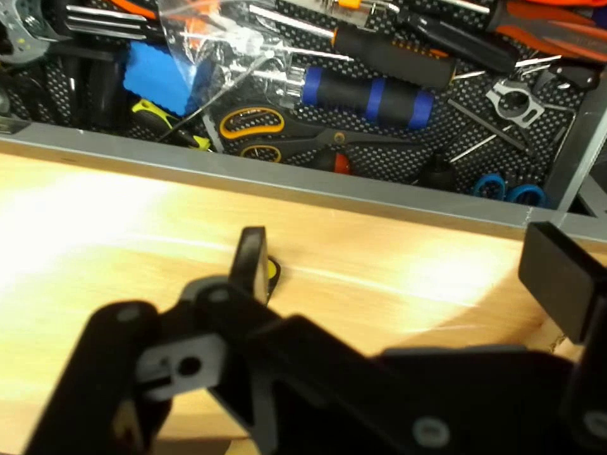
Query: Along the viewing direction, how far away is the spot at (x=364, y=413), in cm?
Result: 7.2 centimeters
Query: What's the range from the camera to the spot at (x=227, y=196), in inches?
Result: 15.7 inches
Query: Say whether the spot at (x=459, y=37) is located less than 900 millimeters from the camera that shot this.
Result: yes
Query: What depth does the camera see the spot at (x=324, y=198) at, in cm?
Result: 40.7 centimeters
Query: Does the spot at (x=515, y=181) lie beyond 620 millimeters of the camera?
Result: no
